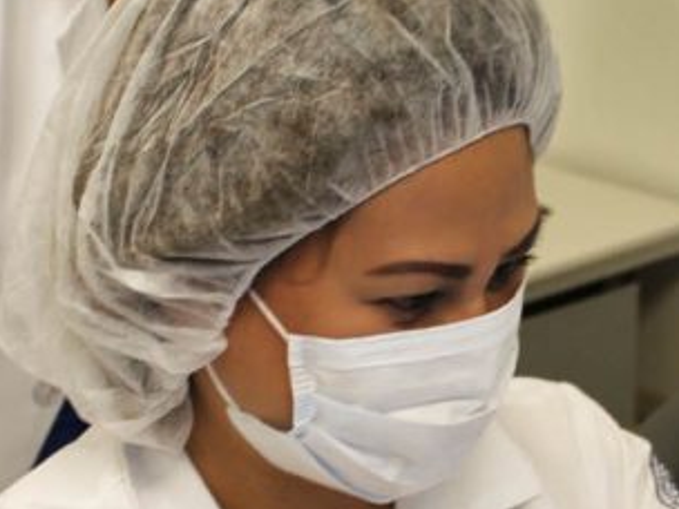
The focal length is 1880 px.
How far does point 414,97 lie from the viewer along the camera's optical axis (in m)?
1.08

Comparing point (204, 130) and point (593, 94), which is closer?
point (204, 130)

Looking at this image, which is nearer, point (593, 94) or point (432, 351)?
point (432, 351)

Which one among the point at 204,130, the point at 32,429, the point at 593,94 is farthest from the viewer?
the point at 593,94

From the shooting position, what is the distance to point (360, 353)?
112 cm

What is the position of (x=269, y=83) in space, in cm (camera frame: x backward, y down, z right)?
(-107, -10, -4)

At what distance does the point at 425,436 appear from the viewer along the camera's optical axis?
115cm

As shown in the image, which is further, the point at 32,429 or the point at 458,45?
the point at 32,429

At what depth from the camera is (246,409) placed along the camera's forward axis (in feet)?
3.77

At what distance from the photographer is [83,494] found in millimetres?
1178

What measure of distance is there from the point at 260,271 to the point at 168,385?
0.10m

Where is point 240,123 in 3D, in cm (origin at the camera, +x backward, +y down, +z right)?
(-107, -7, -6)

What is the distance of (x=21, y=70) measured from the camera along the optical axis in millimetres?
1721

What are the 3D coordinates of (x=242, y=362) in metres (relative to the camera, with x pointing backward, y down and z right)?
(-1.15, 0.07, -0.06)

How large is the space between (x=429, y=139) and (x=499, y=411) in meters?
0.27

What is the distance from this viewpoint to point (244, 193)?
1.07 meters

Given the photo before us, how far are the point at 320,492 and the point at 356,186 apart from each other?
237mm

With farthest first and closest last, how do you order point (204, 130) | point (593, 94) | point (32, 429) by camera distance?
point (593, 94) → point (32, 429) → point (204, 130)

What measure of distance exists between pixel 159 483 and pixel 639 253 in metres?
1.25

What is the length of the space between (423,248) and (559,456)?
0.89ft

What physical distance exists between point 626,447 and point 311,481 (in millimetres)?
268

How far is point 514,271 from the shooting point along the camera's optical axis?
3.79ft

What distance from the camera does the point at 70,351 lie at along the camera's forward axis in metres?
1.17
